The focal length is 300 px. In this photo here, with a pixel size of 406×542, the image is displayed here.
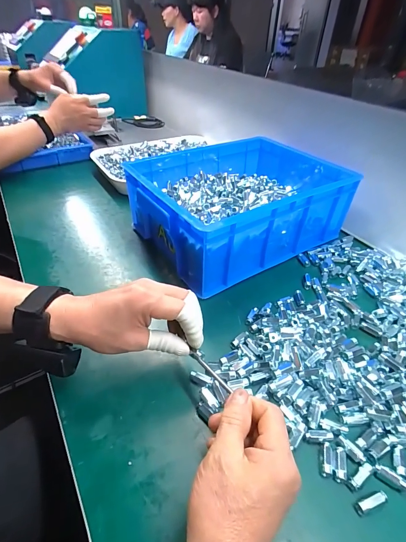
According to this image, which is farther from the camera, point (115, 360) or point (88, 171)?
point (88, 171)

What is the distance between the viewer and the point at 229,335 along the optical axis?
0.400m

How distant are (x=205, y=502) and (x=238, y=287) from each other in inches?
11.86

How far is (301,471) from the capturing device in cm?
28.4

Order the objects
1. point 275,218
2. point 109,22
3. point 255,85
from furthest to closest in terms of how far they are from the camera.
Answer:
point 109,22 > point 255,85 > point 275,218

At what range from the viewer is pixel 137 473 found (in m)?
0.281

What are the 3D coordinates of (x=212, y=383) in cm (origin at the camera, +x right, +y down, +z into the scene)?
(1.1, 12.8, 34.2)

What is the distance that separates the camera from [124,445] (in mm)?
299

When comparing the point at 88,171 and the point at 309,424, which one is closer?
the point at 309,424

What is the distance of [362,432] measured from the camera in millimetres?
306

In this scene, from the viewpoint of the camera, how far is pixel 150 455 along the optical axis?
0.293m

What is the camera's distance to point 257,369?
13.93 inches

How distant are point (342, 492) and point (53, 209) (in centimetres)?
67.8

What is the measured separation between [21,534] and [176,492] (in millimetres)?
227

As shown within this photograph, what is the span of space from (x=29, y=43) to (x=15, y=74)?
91.0cm

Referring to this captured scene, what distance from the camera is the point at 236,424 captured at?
242 millimetres

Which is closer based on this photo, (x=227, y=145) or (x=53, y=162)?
(x=227, y=145)

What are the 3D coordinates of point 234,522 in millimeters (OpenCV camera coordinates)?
(21, 166, 199)

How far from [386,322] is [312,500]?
25.2 cm

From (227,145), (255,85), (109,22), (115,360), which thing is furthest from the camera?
(109,22)

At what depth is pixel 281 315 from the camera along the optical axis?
410 millimetres

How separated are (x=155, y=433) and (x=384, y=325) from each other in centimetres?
32.9

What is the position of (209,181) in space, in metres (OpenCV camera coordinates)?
(0.013, -0.171, 0.575)
